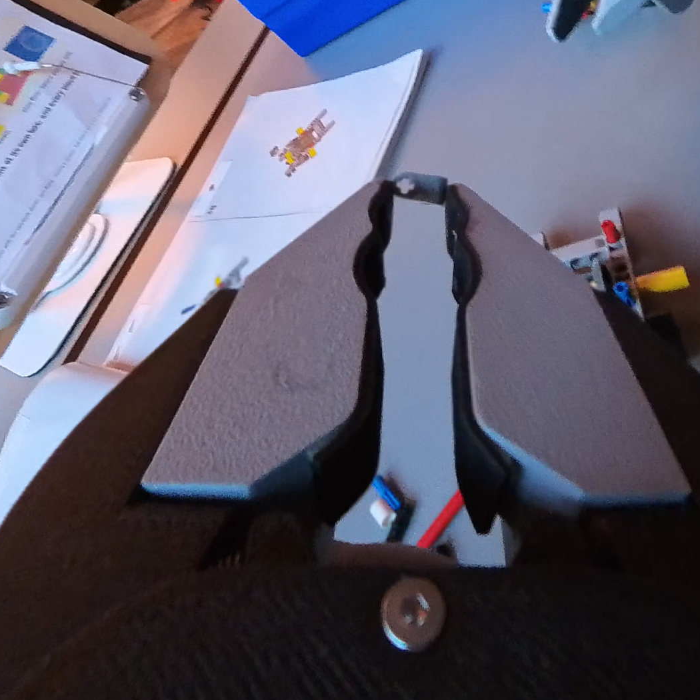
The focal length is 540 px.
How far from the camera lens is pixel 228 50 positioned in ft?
1.898

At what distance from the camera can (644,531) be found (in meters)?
0.062

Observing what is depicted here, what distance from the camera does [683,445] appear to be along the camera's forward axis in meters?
0.068

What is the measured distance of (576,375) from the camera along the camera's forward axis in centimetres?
7.7

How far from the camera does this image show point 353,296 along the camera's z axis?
3.70 inches

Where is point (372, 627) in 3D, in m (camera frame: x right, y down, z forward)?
(0.003, 0.024, 0.056)

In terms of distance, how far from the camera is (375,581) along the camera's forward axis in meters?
0.058

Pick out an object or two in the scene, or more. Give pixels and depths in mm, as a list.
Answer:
- small grey connector (422, 186): 135 mm
- half-built grey model (607, 253): 191 mm

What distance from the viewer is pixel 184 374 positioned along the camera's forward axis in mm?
85

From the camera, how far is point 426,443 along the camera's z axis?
0.232 meters

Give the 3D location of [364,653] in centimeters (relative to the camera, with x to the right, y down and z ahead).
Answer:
(0.2, 2.6, 5.4)
